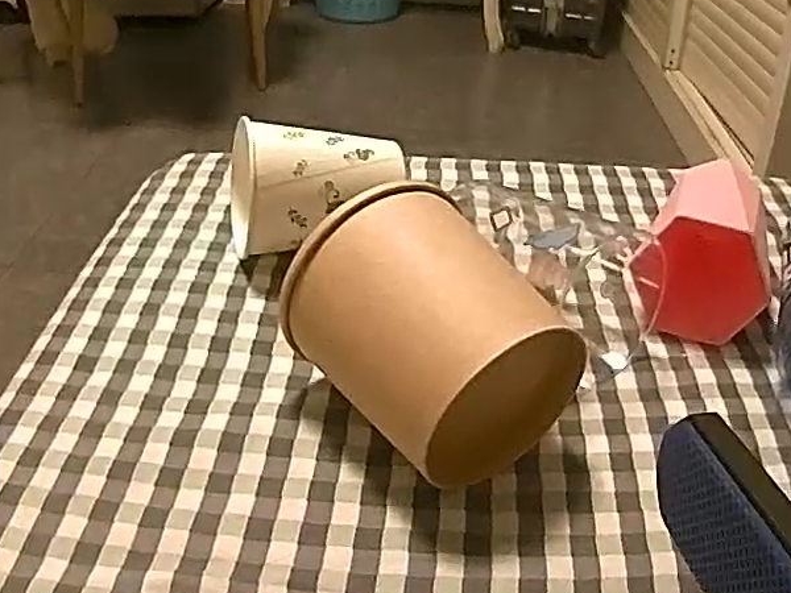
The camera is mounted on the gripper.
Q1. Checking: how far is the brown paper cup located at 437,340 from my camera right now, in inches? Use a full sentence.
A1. Measured from the camera, the brown paper cup located at 437,340 is 10.2in away.

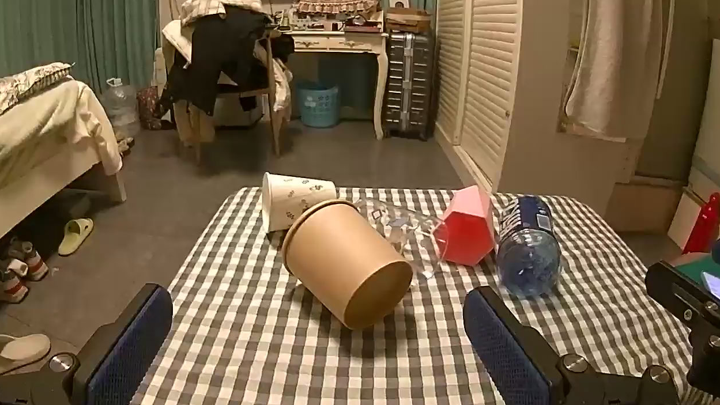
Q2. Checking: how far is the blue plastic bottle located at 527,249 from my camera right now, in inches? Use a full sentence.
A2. Measured from the camera, the blue plastic bottle located at 527,249 is 11.7in away.

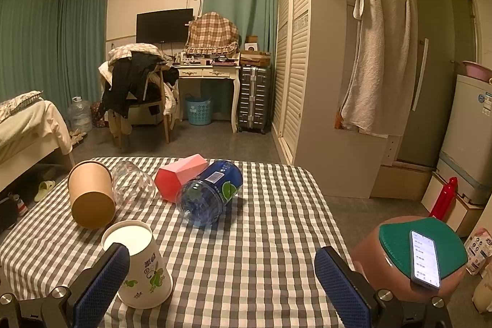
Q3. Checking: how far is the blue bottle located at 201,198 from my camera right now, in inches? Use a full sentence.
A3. Measured from the camera, the blue bottle located at 201,198 is 12.4in away.

